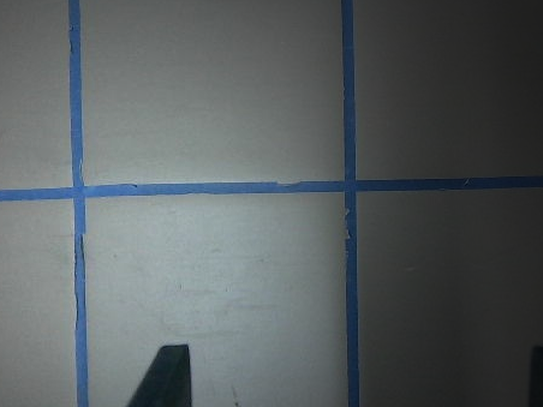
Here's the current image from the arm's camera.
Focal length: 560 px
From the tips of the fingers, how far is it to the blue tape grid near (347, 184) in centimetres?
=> 33.3
